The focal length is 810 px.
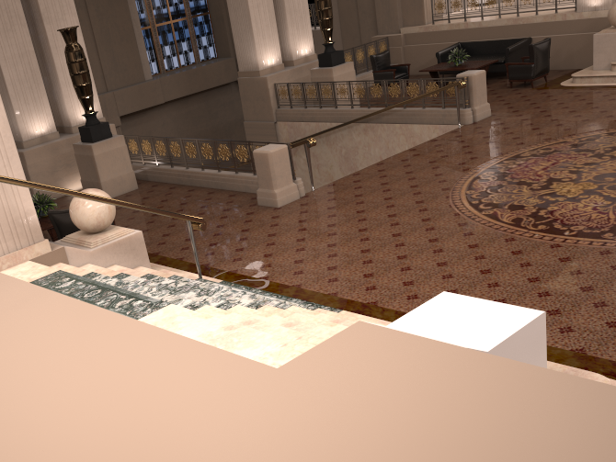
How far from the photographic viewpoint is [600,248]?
8.54 m

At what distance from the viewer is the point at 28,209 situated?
7.95 metres

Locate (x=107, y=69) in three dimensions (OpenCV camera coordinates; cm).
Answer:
(-561, -446, 2314)

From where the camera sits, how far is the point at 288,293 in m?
8.67

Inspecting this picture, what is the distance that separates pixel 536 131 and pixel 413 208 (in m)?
3.80

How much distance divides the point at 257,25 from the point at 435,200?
8.64 metres

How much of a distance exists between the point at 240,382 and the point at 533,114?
11.3 metres

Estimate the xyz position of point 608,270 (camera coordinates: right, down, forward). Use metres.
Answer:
(2.86, 0.39, 7.99)

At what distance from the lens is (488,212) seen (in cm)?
1020

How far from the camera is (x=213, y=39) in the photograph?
26442 millimetres

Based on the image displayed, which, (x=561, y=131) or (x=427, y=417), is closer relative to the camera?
(x=427, y=417)

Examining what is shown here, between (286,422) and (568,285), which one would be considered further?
(568,285)

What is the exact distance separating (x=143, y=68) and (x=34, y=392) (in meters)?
20.0

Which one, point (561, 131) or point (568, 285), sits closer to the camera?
point (568, 285)

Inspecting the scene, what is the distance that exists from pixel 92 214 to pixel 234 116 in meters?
18.6

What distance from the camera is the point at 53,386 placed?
5.14 m

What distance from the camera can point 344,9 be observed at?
74.2 feet

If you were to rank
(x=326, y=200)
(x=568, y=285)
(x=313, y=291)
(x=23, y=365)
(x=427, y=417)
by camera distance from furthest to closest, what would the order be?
(x=326, y=200) → (x=313, y=291) → (x=568, y=285) → (x=23, y=365) → (x=427, y=417)

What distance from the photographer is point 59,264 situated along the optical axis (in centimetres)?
813

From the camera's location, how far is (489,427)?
398 cm

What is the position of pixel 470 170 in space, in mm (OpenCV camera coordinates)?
(2322, -841, 12126)

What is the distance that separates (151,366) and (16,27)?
10878mm

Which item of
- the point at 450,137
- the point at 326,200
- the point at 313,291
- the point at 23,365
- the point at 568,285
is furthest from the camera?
the point at 450,137
